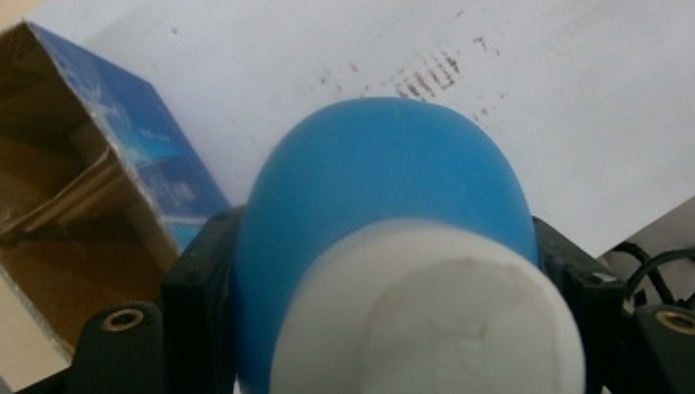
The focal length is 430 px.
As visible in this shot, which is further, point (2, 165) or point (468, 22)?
point (468, 22)

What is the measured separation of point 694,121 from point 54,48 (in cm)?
54.4

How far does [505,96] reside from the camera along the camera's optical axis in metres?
0.42

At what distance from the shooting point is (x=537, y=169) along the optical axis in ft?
1.40

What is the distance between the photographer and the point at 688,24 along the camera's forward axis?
0.43 metres

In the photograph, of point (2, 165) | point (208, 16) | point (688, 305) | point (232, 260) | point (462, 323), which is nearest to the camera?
point (462, 323)

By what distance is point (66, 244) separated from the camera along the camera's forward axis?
31.1 cm

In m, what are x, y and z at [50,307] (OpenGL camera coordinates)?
(-0.191, -0.071, -0.265)

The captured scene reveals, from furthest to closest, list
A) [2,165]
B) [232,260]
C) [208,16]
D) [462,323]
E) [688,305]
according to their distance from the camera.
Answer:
[688,305] → [208,16] → [2,165] → [232,260] → [462,323]

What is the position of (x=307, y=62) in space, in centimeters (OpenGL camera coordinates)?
(-3.8, 12.8, -41.2)

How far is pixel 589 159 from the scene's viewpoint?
0.43 meters

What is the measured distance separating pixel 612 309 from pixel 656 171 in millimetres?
441

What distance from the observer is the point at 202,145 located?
41.2cm

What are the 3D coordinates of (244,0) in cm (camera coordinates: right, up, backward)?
(-9.8, 18.6, -40.7)

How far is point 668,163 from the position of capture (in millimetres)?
434

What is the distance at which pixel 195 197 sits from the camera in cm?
32.9

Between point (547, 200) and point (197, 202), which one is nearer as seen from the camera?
point (197, 202)

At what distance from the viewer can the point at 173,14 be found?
405 millimetres

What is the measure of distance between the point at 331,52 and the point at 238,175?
0.15 meters

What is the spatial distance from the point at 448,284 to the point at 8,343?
553 millimetres

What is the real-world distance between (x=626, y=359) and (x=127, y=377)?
0.261 feet

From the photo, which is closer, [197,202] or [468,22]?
[197,202]
